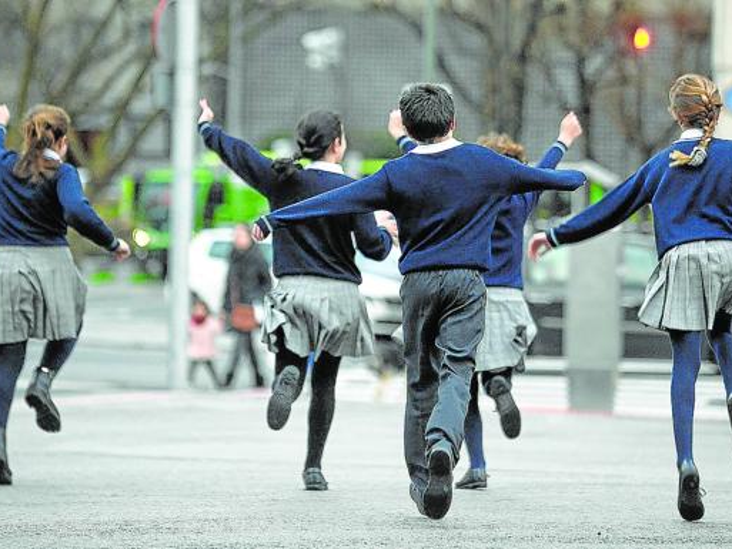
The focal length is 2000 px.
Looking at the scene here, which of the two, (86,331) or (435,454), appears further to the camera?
(86,331)

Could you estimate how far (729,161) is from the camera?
8.35 m

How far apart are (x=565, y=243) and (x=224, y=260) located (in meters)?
18.7

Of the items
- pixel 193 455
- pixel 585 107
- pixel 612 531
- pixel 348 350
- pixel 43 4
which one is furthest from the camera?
pixel 585 107

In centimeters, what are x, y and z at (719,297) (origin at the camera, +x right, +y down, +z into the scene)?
(148, 10, 835)

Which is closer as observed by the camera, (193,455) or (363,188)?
(363,188)

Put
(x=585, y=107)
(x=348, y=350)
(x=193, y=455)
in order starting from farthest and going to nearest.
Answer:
(x=585, y=107) > (x=193, y=455) > (x=348, y=350)

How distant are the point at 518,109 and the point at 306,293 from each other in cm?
2326

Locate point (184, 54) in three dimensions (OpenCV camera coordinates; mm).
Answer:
(-1675, -2031, 18486)

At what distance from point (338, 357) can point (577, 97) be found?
39.7 m

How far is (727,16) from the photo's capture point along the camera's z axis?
84.0 ft

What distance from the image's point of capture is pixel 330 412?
31.4ft

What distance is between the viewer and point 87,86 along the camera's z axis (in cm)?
5057

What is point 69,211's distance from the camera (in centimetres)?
958

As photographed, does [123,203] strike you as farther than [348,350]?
Yes

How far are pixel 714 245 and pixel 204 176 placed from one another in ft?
140

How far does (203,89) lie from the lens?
158 ft

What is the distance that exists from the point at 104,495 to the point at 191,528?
4.79 ft

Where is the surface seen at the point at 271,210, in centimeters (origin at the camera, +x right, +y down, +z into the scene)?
(-44, -30, 941)

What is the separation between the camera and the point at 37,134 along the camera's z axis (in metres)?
9.70

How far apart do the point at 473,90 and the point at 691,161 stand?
50.0 metres

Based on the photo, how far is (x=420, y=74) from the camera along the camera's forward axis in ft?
195

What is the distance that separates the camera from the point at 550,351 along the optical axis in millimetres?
22575
